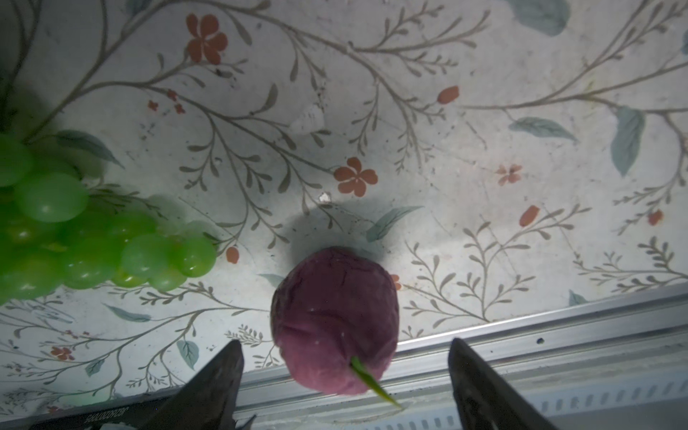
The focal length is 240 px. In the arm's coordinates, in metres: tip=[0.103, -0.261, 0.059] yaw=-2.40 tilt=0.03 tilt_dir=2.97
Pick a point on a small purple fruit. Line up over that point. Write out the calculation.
Small purple fruit: at (334, 320)
Spot straight below the gripper: (343, 351)
Error right in the image ≈ -0.003 m
Error up in the image ≈ 0.016 m
Image right, in the arm's axes = (cos(yaw), sin(yaw)) = (cos(-2.40), sin(-2.40)) = (-0.737, -0.675)
Image up, in the arm's axes = (-sin(yaw), cos(yaw)) = (0.675, -0.737)
Move = error right · image right + error up · image up = -0.003 · (-0.737, -0.675) + 0.016 · (0.675, -0.737) = (0.013, -0.010) m
Target = tip + move = (0.103, -0.261) + (0.013, -0.010) = (0.116, -0.271) m
Distance to move = √(0.013² + (-0.010)²) = 0.016 m
Lined up before moving (within 0.02 m)? 0.016 < 0.02, so yes
